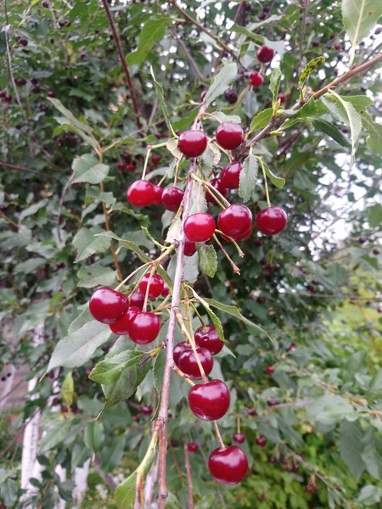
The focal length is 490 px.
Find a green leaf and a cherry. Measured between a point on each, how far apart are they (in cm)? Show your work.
Green leaf: pixel (80, 345), depth ≈ 30.3 cm
Cherry: pixel (210, 399), depth ≈ 21.8 cm
Gap across the image ≈ 7.7 cm
Depth gap = 30.3 − 21.8 = 8.5 cm
Straight-line distance = √(gap across the image² + depth gap²) = √(7.7² + 8.5²) = 11.5 cm
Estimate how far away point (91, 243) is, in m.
0.377
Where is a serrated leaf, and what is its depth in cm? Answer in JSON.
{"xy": [248, 177], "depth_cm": 25.5}
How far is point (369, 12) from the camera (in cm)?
26.2
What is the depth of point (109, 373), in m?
0.223
